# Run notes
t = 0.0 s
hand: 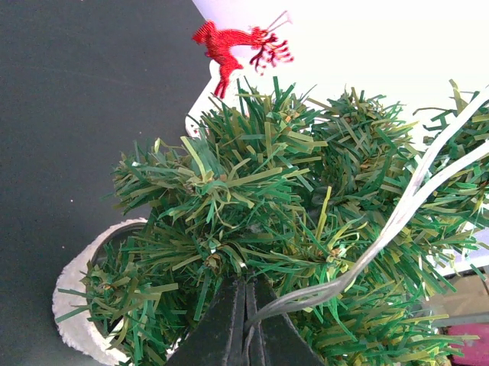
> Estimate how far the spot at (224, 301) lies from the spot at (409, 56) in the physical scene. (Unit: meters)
0.729 m
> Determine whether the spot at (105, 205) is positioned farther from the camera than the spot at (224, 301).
Yes
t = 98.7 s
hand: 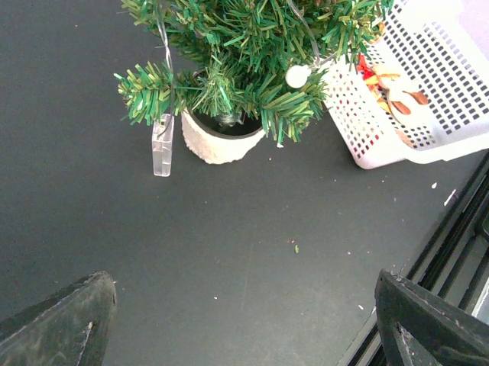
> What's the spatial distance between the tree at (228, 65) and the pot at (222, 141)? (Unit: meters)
0.100 m
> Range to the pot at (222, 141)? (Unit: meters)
0.310 m
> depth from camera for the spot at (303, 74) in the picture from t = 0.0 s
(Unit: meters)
0.713 m
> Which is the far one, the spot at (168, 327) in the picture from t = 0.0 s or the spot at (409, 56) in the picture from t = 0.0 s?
The spot at (409, 56) in the picture from t = 0.0 s
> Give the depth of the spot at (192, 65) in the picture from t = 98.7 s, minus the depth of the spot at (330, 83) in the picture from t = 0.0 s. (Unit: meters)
-0.289 m
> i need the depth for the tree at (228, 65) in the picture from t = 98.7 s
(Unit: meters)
0.220 m
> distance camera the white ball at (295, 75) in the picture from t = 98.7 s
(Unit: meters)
0.209 m
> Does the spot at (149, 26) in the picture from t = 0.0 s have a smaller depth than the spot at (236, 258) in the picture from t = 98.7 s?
No
